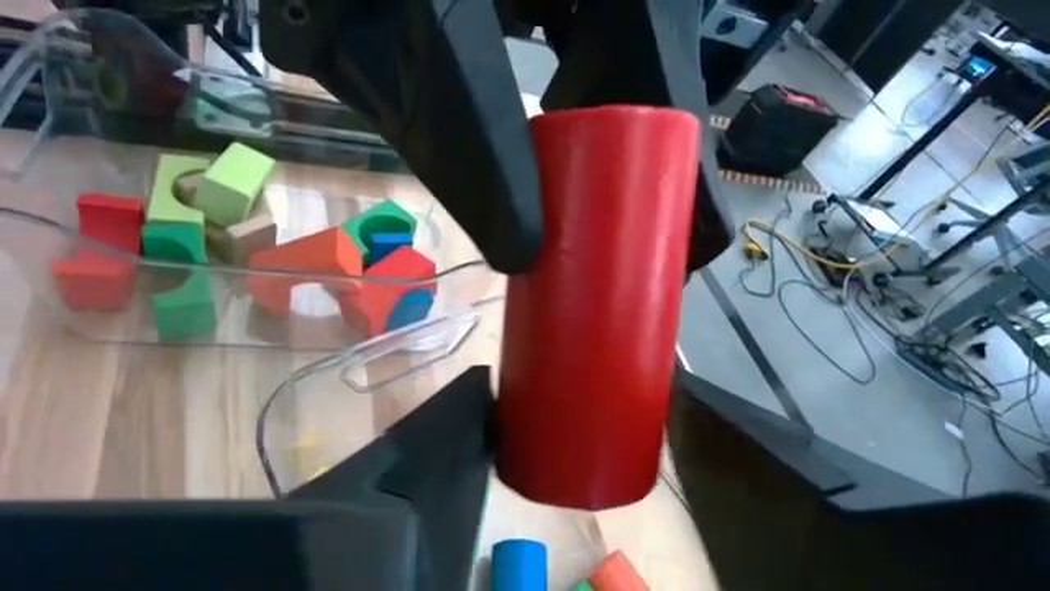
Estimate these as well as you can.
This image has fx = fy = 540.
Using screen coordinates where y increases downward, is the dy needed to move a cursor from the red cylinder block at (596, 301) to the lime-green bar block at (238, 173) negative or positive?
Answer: Negative
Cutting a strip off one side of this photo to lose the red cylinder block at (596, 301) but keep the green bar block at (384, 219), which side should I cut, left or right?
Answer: Right
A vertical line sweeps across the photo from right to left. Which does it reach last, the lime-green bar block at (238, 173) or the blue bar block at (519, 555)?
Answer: The lime-green bar block
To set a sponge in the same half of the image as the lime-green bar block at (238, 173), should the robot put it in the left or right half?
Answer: Left
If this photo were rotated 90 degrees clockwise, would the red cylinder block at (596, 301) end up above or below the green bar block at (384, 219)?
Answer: Below
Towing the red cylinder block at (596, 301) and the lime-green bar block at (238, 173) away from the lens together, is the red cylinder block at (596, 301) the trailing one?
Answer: Yes
